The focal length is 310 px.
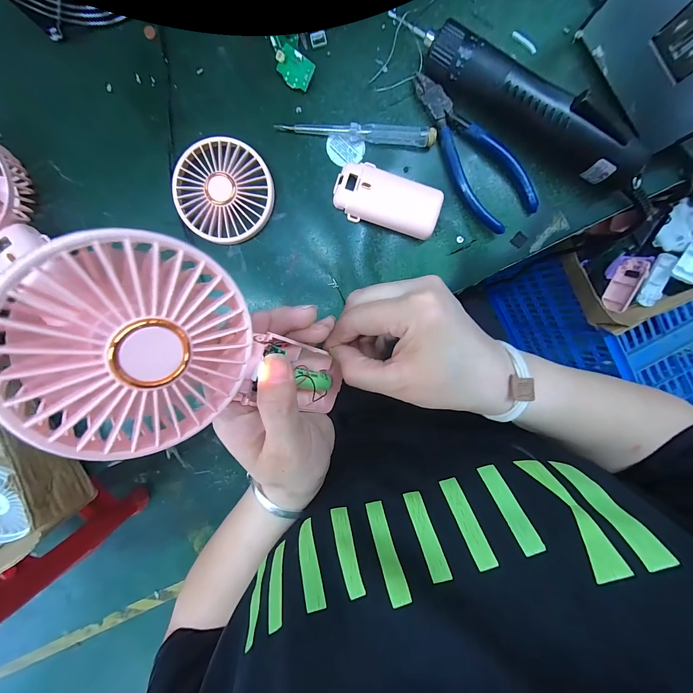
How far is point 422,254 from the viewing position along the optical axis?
295 millimetres

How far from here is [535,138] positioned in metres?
0.266

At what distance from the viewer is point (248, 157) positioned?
0.274 metres

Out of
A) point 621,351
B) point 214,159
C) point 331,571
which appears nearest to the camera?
point 331,571

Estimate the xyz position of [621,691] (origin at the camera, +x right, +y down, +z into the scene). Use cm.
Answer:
(10.7, 13.4, 12.0)

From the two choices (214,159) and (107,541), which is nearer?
(214,159)

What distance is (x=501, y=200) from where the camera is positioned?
0.941ft

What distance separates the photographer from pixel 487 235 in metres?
0.292

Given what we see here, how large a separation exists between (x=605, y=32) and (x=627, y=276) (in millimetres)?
466

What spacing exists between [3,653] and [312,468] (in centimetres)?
183.6

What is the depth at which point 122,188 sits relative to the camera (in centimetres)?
28.7

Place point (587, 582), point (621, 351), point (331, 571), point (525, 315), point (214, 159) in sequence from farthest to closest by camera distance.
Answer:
point (525, 315), point (621, 351), point (214, 159), point (331, 571), point (587, 582)

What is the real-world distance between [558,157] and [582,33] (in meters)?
0.099

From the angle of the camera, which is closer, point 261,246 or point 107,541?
point 261,246

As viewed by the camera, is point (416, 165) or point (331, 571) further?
point (416, 165)

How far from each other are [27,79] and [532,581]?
53.2cm

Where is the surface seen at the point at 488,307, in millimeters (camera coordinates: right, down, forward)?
(468, -128, 1018)

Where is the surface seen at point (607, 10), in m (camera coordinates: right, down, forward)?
(0.200, -0.257, 0.235)

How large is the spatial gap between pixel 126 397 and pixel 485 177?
32.2 cm

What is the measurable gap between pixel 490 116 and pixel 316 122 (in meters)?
0.152

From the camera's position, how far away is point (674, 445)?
223mm

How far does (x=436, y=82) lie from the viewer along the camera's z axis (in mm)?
263

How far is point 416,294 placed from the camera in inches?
7.00
